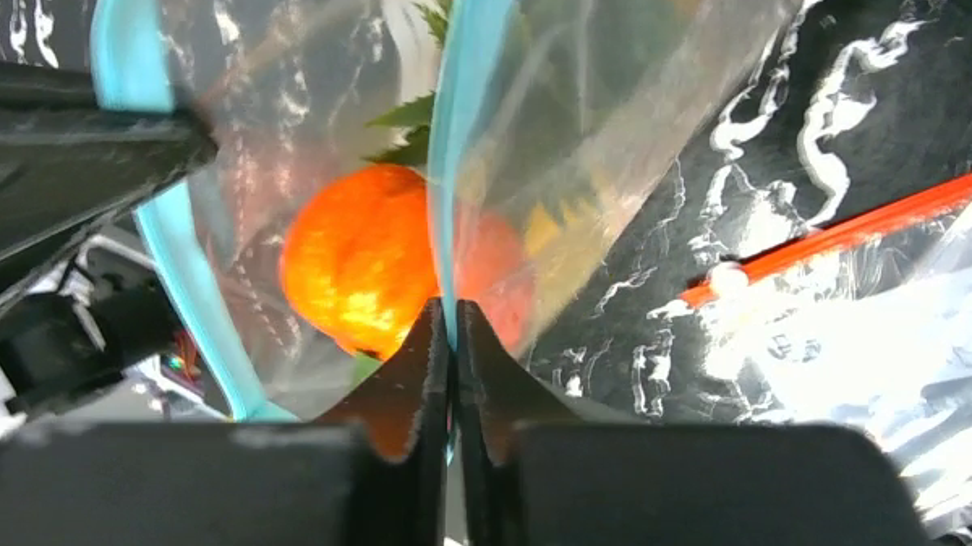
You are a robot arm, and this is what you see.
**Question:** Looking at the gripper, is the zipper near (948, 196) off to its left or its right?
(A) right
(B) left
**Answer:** A

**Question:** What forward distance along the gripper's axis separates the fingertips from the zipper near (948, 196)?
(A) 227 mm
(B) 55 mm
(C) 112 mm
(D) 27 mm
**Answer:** C

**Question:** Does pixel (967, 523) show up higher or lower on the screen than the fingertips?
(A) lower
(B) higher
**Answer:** A

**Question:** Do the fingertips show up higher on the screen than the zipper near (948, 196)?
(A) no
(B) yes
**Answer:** A

